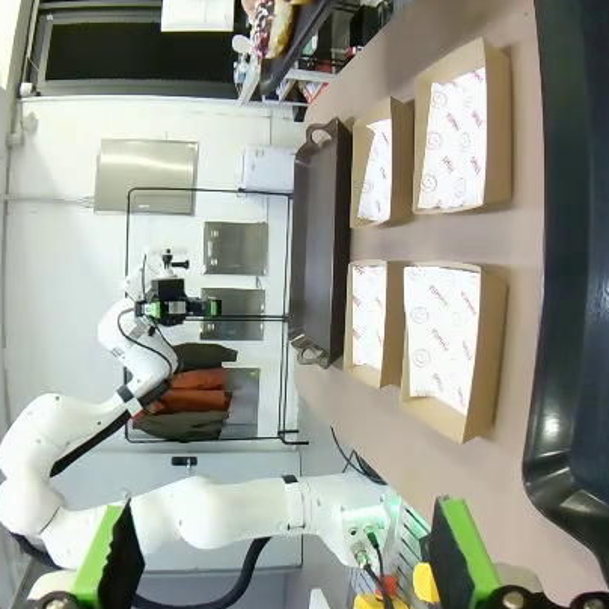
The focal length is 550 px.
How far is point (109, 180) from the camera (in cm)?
402.7
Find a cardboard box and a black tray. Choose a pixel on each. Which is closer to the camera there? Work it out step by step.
Cardboard box: pixel (392, 110), depth: about 56.6 cm
Black tray: pixel (327, 296), depth: about 88.7 cm
Depths: 56.6 < 88.7
Answer: cardboard box
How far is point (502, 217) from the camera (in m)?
0.41
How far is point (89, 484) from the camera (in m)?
4.40
